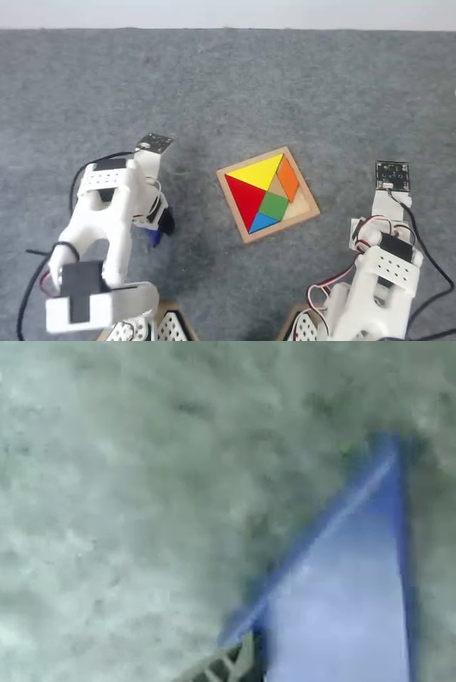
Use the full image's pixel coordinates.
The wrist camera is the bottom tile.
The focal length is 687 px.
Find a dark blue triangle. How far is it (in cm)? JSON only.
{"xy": [342, 619], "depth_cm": 12.1}
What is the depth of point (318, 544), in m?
0.12
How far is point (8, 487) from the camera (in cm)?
11.0
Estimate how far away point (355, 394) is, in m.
0.10
